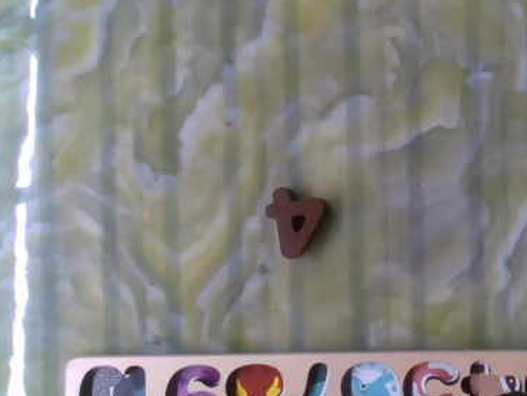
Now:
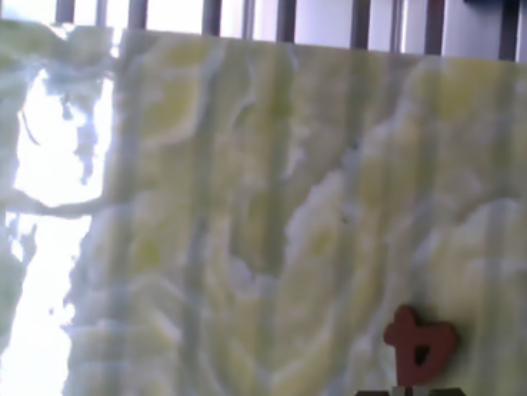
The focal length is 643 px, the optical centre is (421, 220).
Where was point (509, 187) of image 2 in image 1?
[360, 86]
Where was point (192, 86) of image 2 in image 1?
[91, 25]
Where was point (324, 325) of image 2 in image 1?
[220, 211]
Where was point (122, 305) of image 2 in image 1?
[51, 210]
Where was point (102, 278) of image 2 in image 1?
[33, 189]
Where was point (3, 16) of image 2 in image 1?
out of view
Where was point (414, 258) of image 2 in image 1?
[289, 149]
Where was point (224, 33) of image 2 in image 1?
out of view
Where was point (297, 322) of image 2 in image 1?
[197, 210]
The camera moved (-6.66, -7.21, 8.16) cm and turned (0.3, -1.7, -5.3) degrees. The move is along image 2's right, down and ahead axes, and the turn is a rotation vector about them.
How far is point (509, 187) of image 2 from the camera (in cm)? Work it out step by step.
In image 1: (360, 86)
Lens distortion: small
Without the rotation = (360, 86) rotated by (-0.3, 1.7, 5.3) degrees = (392, 86)
Disparity in x = 392 - 509 = -117 px
Pixels from centre = 392 - 421 = -29 px
Depth = (focal length · move right - pixels from centre · move ahead) / disparity = (643 · (-6.66) - (-29) · 8.16) / (-117) = (-4282.38 - (-236.64)) / (-117) = -4045.74 / (-117) = 34.6 cm
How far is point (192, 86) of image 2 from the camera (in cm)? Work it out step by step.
In image 1: (91, 25)
Lens distortion: small
Without the rotation = (91, 25) rotated by (-0.3, 1.7, 5.3) degrees = (134, 3)
Disparity in y = 3 - 86 = -83 px
Pixels from centre = 3 - 220 = -217 px
Depth = (focal length · move down - pixels from centre · move ahead) / disparity = (643 · (-7.21) - (-217) · 8.16) / (-83) = (-4636.03 - (-1770.72)) / (-83) = -2865.31 / (-83) = 34.5 cm
